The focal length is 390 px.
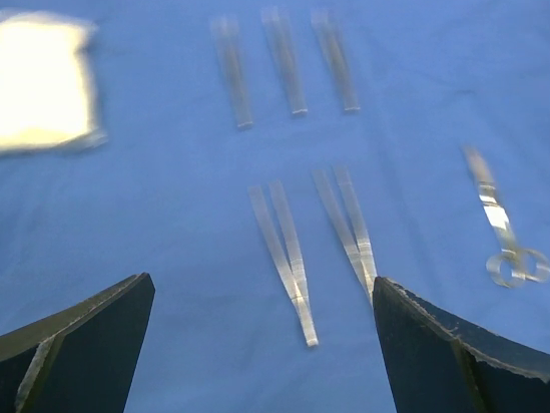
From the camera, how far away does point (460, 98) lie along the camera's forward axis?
38.4 centimetres

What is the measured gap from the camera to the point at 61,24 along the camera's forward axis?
0.324 metres

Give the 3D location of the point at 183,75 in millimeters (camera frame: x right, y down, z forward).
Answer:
(-80, -114, 347)

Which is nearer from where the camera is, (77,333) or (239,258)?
(77,333)

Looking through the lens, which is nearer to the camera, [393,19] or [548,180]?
[548,180]

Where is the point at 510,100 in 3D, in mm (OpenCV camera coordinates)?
(240, -107, 393)

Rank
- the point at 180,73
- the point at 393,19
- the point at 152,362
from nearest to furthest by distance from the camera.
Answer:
the point at 152,362, the point at 180,73, the point at 393,19

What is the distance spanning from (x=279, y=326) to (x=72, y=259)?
15.5cm

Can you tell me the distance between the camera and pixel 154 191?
0.305 meters

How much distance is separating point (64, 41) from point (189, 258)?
198 mm

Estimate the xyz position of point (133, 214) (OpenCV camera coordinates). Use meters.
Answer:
(-0.106, 0.006, 0.296)

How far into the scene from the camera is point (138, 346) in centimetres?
13.3

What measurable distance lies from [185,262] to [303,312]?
94 mm

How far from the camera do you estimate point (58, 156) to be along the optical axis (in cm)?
30.3

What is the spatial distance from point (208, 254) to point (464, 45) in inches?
13.57

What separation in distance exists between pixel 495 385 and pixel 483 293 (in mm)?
285

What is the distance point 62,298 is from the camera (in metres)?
0.267

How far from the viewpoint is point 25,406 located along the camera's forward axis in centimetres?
7.4

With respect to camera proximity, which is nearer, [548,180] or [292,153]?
[292,153]

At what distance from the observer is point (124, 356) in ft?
0.393

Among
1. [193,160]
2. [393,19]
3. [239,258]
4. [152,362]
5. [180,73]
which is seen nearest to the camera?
[152,362]

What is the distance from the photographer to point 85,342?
96mm

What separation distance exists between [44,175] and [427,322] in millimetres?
297
